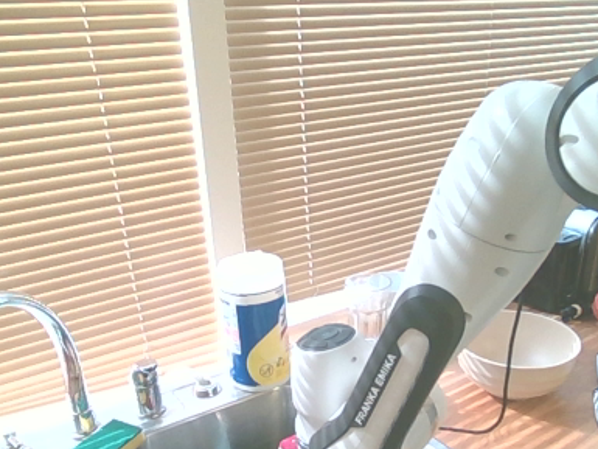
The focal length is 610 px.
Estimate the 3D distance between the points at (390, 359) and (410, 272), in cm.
7.7
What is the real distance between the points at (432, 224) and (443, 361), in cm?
11.6
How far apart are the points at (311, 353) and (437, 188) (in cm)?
23.6
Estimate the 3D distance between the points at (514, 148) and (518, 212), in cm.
4.9
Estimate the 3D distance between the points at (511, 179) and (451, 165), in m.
0.06
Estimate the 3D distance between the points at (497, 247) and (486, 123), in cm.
9.7
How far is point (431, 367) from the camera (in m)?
0.52
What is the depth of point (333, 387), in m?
0.68
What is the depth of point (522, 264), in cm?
50.2
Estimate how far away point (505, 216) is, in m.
0.47
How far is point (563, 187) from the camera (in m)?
0.46
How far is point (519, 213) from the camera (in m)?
0.47
